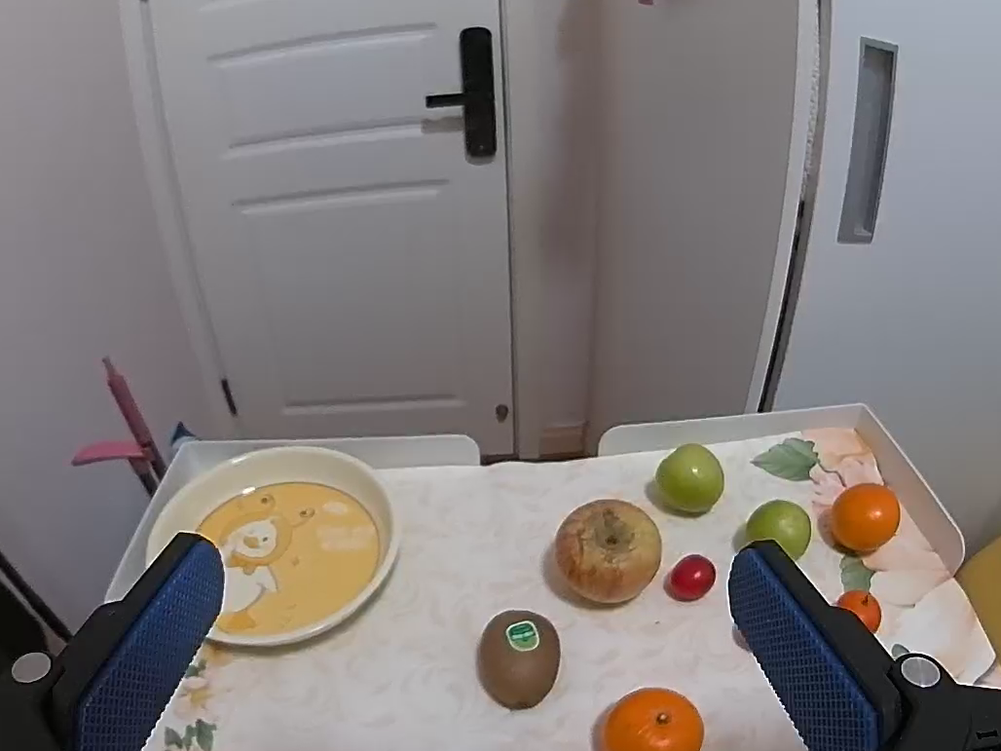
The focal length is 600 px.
(1) If the arm must approach the red cherry tomato at (690, 575) from the side without crossing over the kiwi in the image, should it come from the left or right?
Solution: right
(2) Which way, right or left, should the view swing so the shot moves off the red cherry tomato at (690, 575) and onto the kiwi?
Solution: left
